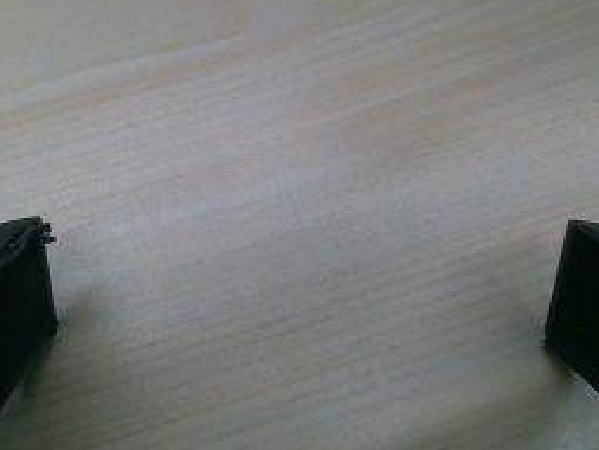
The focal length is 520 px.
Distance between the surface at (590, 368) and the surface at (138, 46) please About 11.5 cm
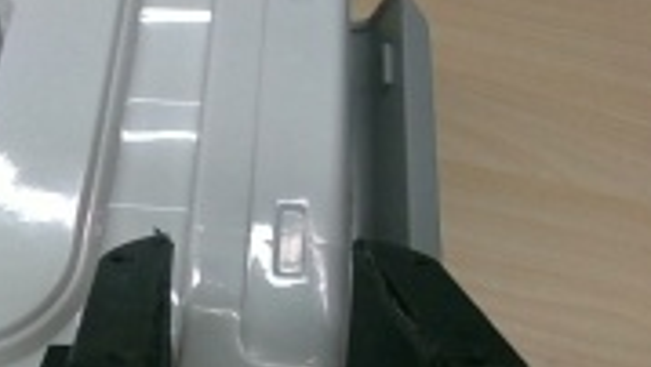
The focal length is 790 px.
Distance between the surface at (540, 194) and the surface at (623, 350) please About 6.0 cm
